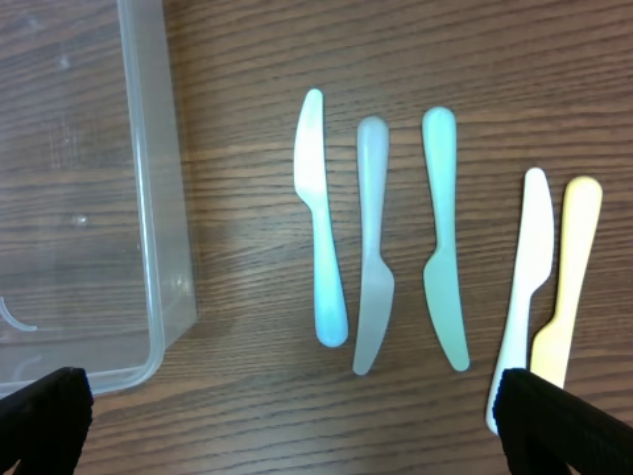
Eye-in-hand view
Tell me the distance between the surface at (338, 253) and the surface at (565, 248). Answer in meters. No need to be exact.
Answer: 0.15
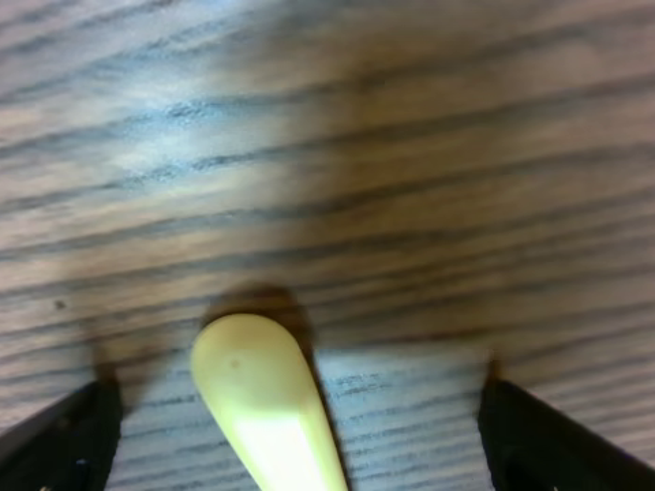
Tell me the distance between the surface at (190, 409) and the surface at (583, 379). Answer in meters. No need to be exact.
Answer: 0.08
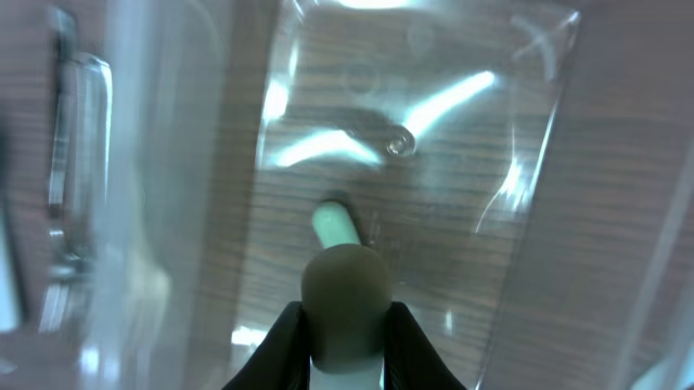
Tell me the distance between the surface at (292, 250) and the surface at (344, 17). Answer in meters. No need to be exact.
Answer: 0.14
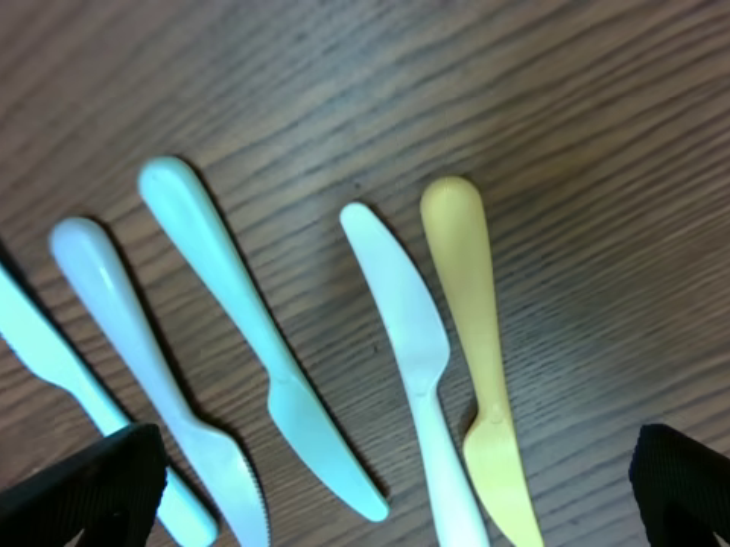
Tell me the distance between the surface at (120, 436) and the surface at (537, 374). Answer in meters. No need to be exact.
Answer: 0.16
